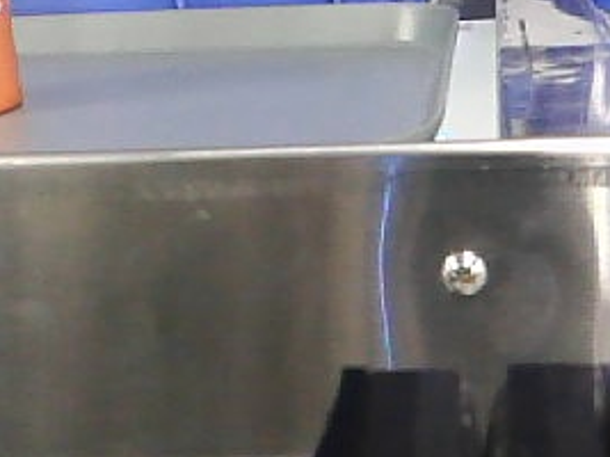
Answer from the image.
how far is the surface at (172, 211) from the surface at (231, 291) in real life
In cm, please.
About 2.0 centimeters.
Where along the depth axis is the surface at (231, 291), counting from the camera (cm)?
About 23.0 centimeters.
Tell me the distance from the camera to the surface at (113, 307). In cm, please.
About 23.5 centimeters.
Tell me the distance from the camera to the surface at (172, 211). In cm, please.
About 22.7 centimeters.
For the surface at (348, 423) and the surface at (325, 209), which is farther from the camera?
The surface at (325, 209).
If I drew a straight line from the surface at (348, 423) to the surface at (519, 241), how long would it be (cm)?
About 12.2 centimeters.
how far between the surface at (113, 307) and the surface at (177, 318)
In cm, please.
About 1.3 centimeters.
